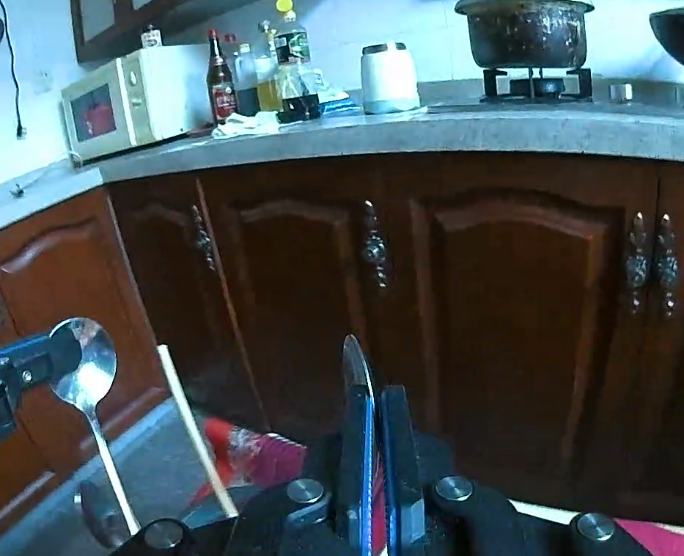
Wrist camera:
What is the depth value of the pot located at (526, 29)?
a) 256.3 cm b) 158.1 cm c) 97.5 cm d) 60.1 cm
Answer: d
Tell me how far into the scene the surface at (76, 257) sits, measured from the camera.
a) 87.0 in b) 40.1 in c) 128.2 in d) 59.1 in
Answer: b
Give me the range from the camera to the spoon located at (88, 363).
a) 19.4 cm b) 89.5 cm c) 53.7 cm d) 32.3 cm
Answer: a
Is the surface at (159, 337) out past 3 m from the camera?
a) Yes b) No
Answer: b
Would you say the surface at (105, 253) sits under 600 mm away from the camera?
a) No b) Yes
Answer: a
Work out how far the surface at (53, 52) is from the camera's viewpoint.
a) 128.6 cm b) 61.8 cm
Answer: a
